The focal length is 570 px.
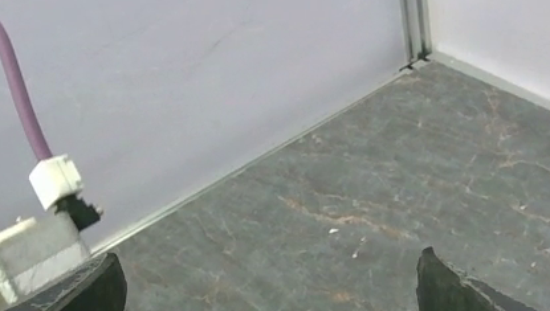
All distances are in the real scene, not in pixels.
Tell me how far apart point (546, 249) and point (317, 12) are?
0.46 meters

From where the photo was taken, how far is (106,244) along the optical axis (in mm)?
754

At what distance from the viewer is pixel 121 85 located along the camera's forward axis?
28.98 inches

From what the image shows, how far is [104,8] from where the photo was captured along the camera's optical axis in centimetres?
68.8

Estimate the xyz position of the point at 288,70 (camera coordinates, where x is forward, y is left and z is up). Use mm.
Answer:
(855, -20, 123)

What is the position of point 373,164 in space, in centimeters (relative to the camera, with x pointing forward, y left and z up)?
(72.6, -12.4, -1.3)

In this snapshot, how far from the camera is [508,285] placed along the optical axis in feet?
1.76

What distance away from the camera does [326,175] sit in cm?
73.4

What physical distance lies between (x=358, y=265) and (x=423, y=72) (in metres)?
0.38

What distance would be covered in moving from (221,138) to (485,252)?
416mm

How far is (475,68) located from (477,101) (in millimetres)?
85

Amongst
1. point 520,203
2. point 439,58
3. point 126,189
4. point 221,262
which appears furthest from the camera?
point 439,58

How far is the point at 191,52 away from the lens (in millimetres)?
766

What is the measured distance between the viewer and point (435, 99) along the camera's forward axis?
80.1 centimetres

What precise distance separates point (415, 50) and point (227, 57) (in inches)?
12.74

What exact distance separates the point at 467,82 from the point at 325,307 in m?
0.41

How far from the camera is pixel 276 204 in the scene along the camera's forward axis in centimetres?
71.4

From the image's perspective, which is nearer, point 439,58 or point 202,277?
point 202,277

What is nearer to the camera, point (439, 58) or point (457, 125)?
point (457, 125)

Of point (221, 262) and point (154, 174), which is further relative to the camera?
point (154, 174)

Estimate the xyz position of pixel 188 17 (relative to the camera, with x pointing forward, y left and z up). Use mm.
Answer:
(745, 109, 174)

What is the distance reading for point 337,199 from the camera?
0.69 metres

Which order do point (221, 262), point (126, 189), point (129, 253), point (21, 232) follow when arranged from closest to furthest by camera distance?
1. point (21, 232)
2. point (221, 262)
3. point (129, 253)
4. point (126, 189)
